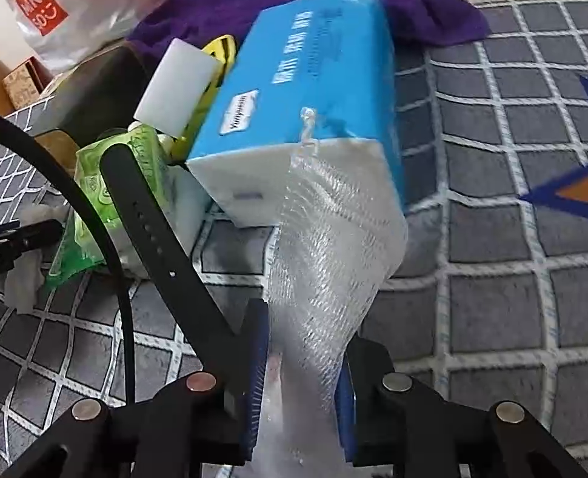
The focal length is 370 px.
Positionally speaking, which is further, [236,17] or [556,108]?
[236,17]

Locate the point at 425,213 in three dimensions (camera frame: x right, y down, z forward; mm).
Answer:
(60, -11, 165)

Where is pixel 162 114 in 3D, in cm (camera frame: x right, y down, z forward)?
(-7.2, -6.7, 18.6)

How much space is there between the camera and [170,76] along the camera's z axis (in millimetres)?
179

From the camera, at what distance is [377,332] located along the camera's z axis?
14.8 cm

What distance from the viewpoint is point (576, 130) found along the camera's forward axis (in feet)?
0.530

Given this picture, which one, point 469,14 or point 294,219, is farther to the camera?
point 469,14

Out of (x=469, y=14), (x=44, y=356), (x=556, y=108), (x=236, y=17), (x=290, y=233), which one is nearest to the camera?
(x=290, y=233)

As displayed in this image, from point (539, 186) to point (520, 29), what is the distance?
0.156 m

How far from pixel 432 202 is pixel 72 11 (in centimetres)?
56.1

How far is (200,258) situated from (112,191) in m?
0.060

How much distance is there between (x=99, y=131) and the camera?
0.266m

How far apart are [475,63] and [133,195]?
0.751ft

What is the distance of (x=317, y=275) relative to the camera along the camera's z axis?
0.113 m

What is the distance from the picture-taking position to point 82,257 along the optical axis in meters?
0.189

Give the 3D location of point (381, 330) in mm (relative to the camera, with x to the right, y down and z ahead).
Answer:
(36, 38, 148)

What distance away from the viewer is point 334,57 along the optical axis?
16.1 cm

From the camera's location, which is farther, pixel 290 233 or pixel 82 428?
pixel 290 233

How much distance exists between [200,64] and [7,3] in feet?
1.824

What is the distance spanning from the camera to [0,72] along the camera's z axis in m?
0.745

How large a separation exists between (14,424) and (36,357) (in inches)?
2.07

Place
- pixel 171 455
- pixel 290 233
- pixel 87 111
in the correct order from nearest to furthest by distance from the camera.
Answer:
pixel 171 455, pixel 290 233, pixel 87 111

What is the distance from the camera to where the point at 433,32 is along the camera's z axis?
22.4 centimetres
